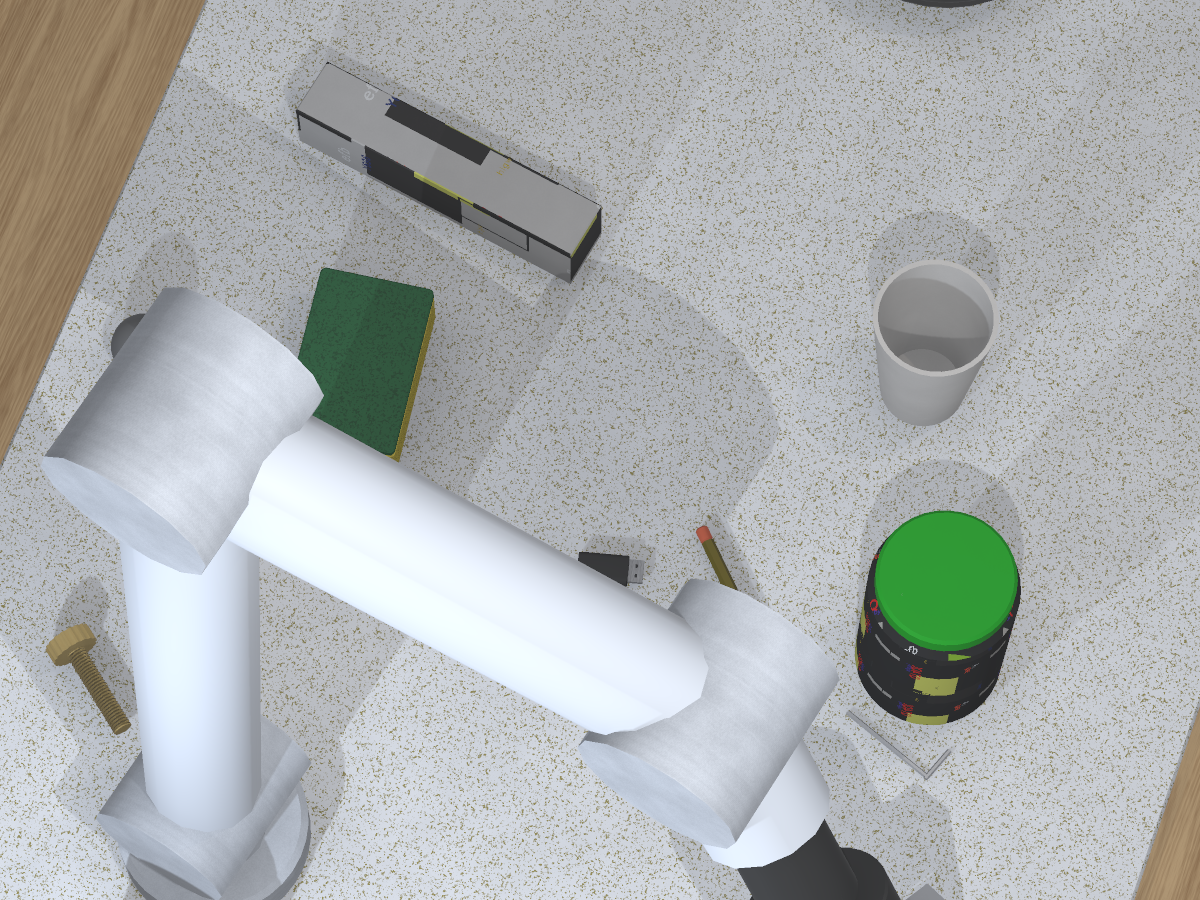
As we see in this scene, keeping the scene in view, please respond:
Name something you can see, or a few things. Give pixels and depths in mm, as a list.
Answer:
- sponge (367,354): 2764 mm
- hex key (898,752): 2720 mm

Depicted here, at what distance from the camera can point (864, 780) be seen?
271.6 cm

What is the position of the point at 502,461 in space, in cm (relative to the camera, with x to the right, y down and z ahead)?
(-5.9, 0.7, 278.4)

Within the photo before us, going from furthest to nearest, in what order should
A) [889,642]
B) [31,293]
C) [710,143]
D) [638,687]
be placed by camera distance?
[31,293] > [710,143] > [889,642] > [638,687]

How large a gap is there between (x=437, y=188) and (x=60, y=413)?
0.27 metres

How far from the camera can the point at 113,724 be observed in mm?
2707

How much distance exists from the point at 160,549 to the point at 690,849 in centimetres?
77.3

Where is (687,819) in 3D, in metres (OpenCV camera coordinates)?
(0.040, 0.169, 2.121)

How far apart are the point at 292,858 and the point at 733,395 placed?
396 millimetres

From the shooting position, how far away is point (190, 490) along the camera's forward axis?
194.9cm

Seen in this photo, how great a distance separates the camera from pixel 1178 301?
2.82 meters

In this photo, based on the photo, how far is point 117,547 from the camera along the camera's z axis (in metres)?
2.76

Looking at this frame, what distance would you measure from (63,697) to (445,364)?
30.7cm

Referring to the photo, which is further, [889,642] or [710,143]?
[710,143]

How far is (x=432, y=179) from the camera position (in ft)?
9.17

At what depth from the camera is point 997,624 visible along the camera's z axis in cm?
259.2

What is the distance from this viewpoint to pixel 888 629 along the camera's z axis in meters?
2.61

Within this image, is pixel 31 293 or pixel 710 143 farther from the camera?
pixel 31 293
